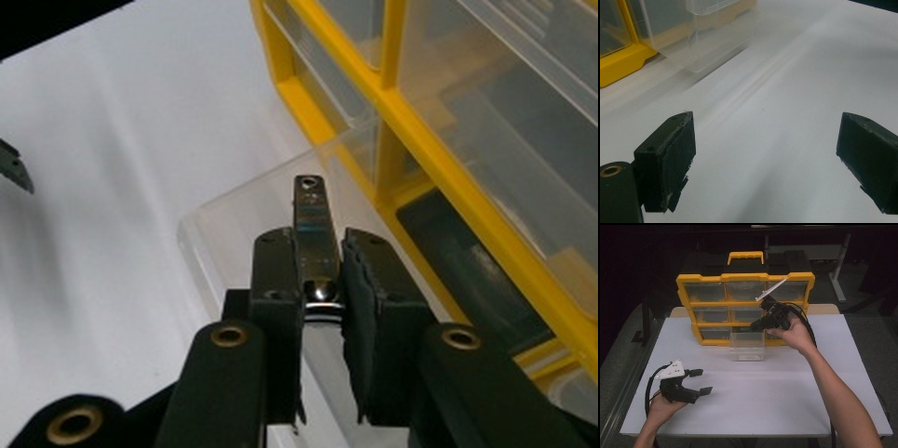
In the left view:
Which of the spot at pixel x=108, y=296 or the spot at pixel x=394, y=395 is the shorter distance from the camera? the spot at pixel x=394, y=395
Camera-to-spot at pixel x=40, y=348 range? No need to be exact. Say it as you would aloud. two hundred eighty-two millimetres
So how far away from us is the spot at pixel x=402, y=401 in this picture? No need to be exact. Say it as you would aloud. seventy-four millimetres
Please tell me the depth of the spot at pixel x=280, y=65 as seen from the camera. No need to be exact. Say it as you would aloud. three hundred twenty-four millimetres
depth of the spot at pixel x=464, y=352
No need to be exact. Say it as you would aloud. sixty-four millimetres
